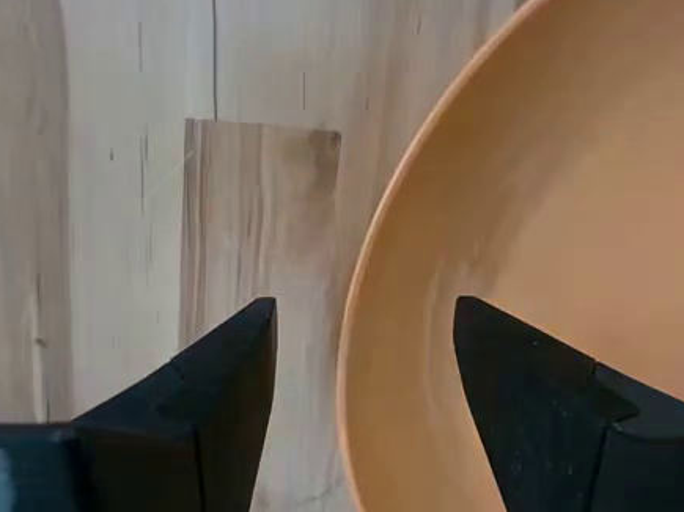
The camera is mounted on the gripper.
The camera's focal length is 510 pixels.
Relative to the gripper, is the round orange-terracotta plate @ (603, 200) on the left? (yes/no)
no
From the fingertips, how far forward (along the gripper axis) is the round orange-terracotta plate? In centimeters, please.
5.5 centimetres
